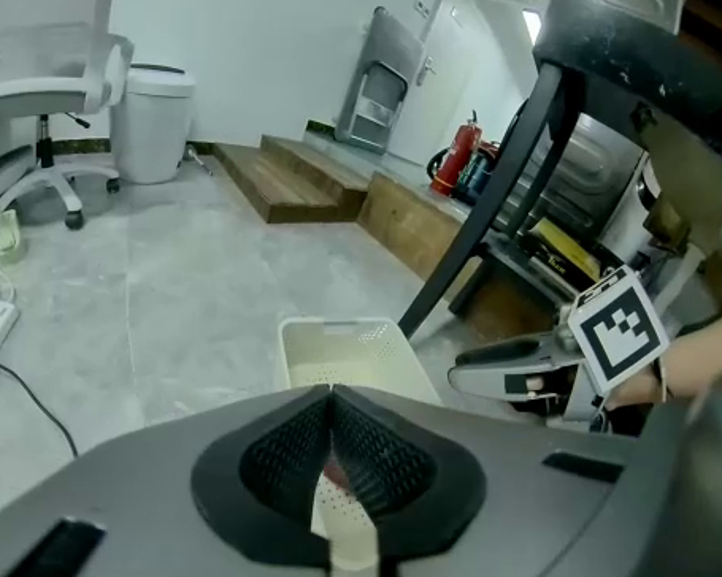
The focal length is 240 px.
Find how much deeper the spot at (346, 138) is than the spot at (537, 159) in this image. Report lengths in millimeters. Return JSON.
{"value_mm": 858}
